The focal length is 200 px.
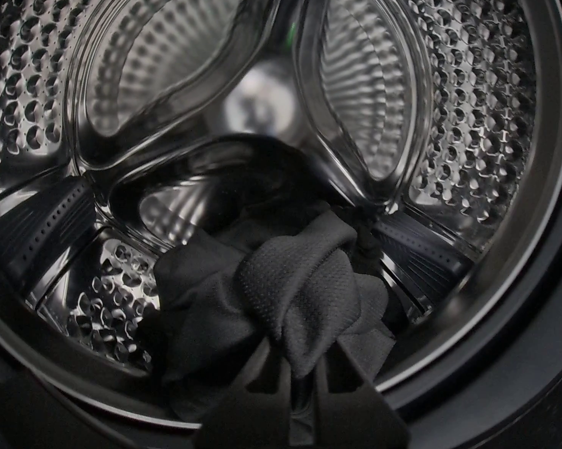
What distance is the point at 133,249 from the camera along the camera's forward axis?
23.5 centimetres

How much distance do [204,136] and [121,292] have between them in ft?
0.65

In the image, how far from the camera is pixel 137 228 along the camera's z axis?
24.4cm

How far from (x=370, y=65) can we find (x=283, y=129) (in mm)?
171

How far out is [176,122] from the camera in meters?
0.18

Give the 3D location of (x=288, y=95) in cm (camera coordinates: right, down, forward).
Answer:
(0.6, -12.9, 17.4)

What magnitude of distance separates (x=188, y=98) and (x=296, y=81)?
111 mm

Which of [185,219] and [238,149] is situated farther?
[185,219]

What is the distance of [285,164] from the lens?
0.712ft

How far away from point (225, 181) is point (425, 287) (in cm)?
26.6

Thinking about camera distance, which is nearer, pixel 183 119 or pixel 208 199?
pixel 183 119

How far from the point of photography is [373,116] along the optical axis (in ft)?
0.79

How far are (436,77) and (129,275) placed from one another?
48.7 centimetres

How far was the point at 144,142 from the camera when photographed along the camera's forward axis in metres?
0.19

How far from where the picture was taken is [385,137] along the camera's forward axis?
0.856 feet

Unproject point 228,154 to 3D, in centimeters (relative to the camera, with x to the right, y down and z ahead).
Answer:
(-5.7, -7.4, 20.1)

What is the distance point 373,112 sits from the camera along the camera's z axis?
9.43 inches

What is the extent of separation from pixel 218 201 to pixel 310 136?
0.14 metres

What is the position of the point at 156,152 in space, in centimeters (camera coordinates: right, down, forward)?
(-14.1, -7.9, 19.3)

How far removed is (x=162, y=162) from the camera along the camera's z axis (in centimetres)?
20.1
